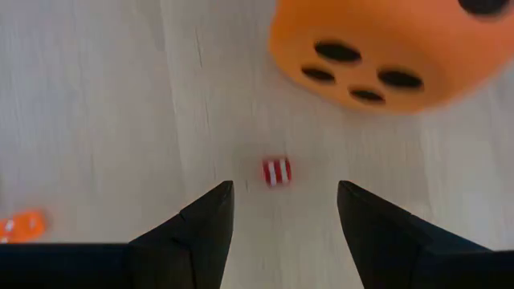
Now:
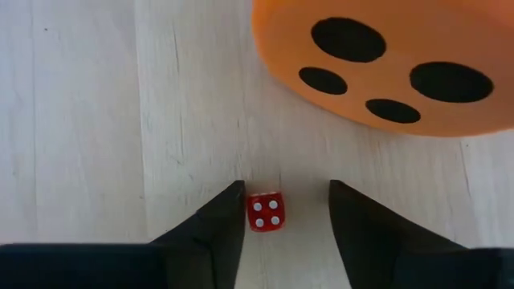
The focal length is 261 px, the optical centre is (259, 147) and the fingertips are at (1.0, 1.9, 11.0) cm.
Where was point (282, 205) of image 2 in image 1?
[289, 166]
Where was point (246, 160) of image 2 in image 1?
[258, 135]
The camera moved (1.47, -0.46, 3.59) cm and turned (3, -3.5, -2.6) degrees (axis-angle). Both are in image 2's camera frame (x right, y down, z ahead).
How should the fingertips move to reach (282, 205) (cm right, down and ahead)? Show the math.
Match in image 1: (289, 166)
Lens distortion: small
With the camera's turn undone = (289, 166) rotated by (-3, 3.5, 2.6) degrees = (304, 182)
Disparity in y = 182 − 205 = -23 px
Pixels from centre = 182 − 147 = 35 px
Depth = (focal length × move down − pixels from centre × move ahead) ÷ disparity = (261 × (-0.46) − 35 × 3.59) ÷ (-23) = (-120.06 − 125.65) ÷ (-23) = -245.71 ÷ (-23) = 10.7 cm
Right of the camera = (x − centre x) × depth ÷ focal length = (282 − 259) × 10.7 ÷ 261 = 0.9 cm
Down from the camera = (y − centre y) × depth ÷ focal length = (205 − 147) × 10.7 ÷ 261 = 2.4 cm
Offset = (right, down, depth) − fingertips = (0.9, 2.4, 10.7) − (1.0, 1.9, 11.0) = (-0.1, 0.5, -0.3) cm
Between the fingers? yes
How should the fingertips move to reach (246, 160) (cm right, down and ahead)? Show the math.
Match in image 1: (258, 135)
Lens distortion: small
With the camera's turn undone = (258, 135) rotated by (-3, 3.5, 2.6) degrees = (274, 149)
Disparity in x = 274 − 246 = 28 px
Pixels from centre = 274 − 259 = 15 px
Depth = (focal length × move right − pixels from centre × move ahead) ÷ disparity = (261 × 1.47 − 15 × 3.59) ÷ 28 = (383.67 − 53.85) ÷ 28 = 329.82 ÷ 28 = 11.8 cm
Right of the camera = (x − centre x) × depth ÷ focal length = (246 − 259) × 11.8 ÷ 261 = -0.6 cm
Down from the camera = (y − centre y) × depth ÷ focal length = (160 − 147) × 11.8 ÷ 261 = 0.6 cm
Offset = (right, down, depth) − fingertips = (-0.6, 0.6, 11.8) − (1.0, 1.9, 11.0) = (-1.6, -1.3, 0.8) cm
Between the fingers? maybe
